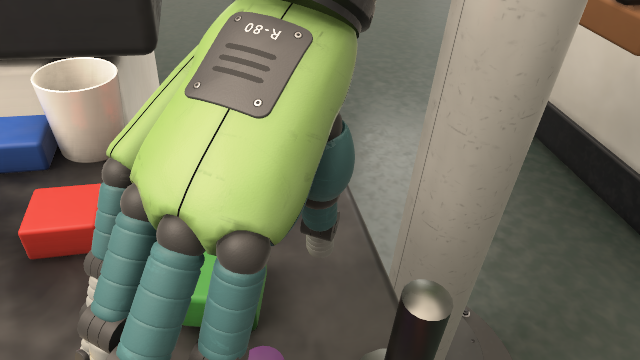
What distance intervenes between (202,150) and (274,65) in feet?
0.124

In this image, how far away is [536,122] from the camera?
0.610 m

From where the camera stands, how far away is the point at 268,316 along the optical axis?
0.312m

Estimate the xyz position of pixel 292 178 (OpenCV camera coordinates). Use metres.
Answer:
(-0.009, 0.000, 0.152)

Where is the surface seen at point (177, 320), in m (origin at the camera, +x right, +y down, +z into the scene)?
(-0.046, 0.045, 0.152)

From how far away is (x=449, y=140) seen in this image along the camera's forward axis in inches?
24.75

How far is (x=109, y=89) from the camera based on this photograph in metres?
0.403

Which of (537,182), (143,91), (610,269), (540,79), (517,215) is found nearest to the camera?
(540,79)

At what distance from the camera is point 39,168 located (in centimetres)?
41.4

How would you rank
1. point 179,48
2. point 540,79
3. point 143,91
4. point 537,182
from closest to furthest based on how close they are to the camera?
point 540,79, point 143,91, point 537,182, point 179,48

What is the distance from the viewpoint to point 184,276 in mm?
150

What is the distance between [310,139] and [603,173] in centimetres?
181.1

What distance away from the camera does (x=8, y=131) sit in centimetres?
41.0

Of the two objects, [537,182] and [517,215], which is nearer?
[517,215]

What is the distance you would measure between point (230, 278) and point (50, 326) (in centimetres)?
21.5

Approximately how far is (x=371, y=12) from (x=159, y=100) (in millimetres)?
87

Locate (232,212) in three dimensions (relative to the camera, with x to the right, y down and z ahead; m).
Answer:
(-0.027, 0.010, 0.145)

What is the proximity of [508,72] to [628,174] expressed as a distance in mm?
1302

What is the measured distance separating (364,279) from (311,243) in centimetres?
10.2

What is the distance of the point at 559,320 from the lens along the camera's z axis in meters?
1.259

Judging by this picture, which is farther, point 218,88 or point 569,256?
point 569,256

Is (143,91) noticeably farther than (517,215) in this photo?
No

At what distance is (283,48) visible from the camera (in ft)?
0.534
